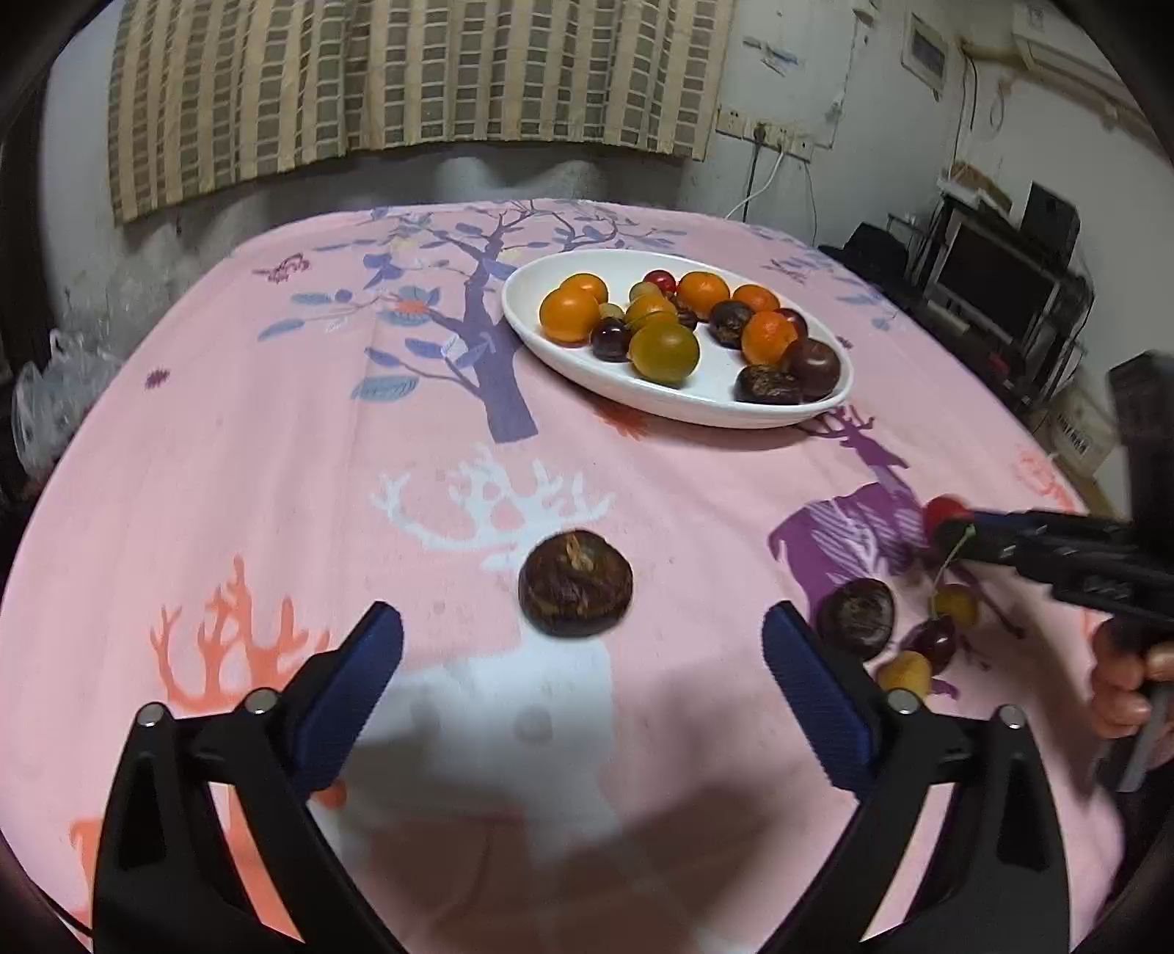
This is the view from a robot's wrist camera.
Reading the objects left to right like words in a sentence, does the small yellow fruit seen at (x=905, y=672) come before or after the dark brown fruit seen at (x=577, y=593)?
after
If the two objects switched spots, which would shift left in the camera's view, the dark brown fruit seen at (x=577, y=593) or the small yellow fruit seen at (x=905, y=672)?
the small yellow fruit
